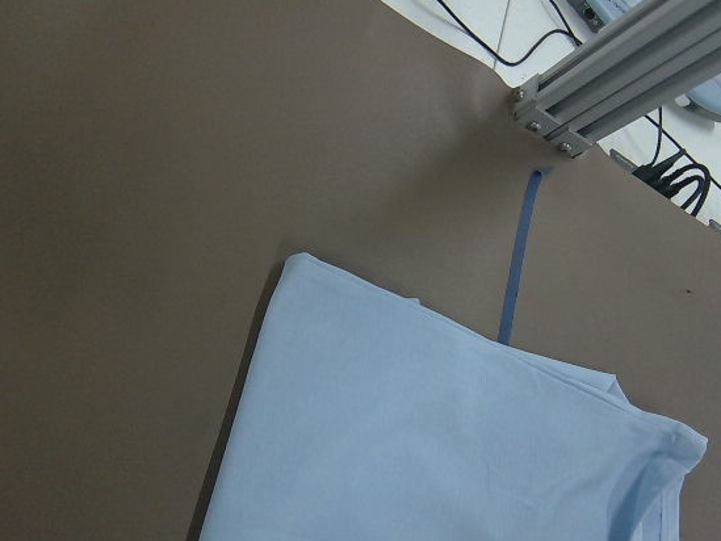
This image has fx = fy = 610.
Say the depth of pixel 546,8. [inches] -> 28.2 in
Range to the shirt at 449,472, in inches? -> 14.3 in
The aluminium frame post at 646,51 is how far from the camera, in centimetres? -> 38.9 cm
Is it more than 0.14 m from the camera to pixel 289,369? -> yes
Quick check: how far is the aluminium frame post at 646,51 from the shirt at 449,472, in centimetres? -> 29.1 cm
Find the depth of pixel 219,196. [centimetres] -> 34.2 cm
